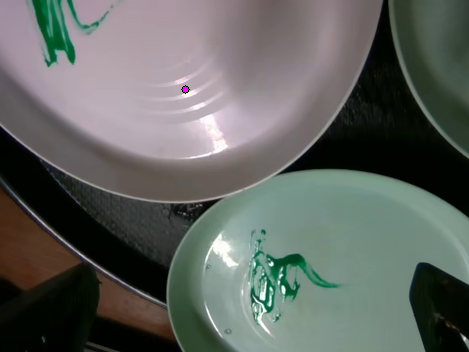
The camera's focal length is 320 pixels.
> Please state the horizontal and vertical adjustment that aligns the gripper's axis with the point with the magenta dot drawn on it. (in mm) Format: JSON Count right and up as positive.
{"right_mm": -31, "up_mm": 45}
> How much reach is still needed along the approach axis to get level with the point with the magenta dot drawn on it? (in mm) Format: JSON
{"estimate_mm": 85}
